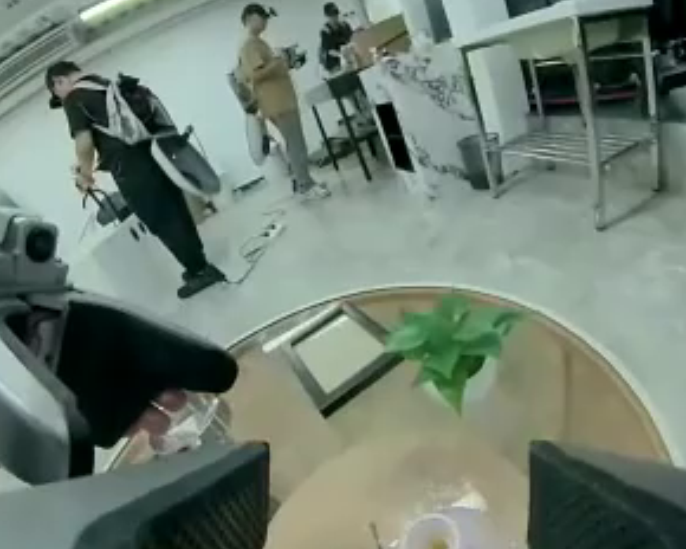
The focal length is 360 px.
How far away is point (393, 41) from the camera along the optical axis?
2.731 metres

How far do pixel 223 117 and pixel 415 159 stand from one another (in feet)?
12.139

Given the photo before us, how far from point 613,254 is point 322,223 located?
1.815 meters

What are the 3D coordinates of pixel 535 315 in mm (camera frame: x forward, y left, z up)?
(335, -198, -44)

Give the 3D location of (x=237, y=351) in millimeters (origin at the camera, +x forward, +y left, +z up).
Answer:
(534, 160, -115)

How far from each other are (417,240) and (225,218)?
281.5cm

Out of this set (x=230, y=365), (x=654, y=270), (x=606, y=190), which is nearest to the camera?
(x=230, y=365)

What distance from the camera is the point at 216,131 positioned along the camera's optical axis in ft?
15.253

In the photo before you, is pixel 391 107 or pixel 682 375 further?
pixel 391 107

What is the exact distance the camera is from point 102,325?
0.580 ft

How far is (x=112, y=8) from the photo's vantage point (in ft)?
11.040

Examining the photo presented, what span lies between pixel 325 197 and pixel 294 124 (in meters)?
0.673

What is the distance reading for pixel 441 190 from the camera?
6.467 feet

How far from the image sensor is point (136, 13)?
3.654m

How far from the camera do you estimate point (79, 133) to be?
1.598 meters

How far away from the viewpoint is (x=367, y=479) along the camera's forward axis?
18.28 inches

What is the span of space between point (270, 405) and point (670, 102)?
72.59 inches

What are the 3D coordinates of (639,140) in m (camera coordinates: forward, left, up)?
(1.047, -1.123, 0.524)

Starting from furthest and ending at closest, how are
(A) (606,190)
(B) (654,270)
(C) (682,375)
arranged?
(A) (606,190) → (B) (654,270) → (C) (682,375)

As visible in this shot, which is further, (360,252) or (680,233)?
(360,252)

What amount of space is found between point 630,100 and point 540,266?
1.064 metres

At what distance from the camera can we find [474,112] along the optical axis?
1.505m

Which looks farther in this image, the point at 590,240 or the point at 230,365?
the point at 590,240
